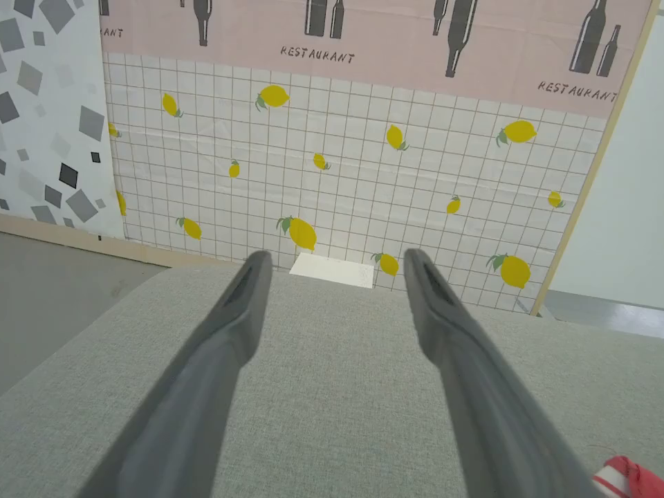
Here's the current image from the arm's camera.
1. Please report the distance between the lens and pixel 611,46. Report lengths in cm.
69.4 cm
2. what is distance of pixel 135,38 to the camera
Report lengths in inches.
31.9 in
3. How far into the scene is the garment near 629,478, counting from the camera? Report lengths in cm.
22.2 cm
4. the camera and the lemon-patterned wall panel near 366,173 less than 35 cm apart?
no
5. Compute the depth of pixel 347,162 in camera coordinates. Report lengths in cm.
87.3 cm
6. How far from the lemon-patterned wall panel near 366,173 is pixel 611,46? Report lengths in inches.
23.3 in
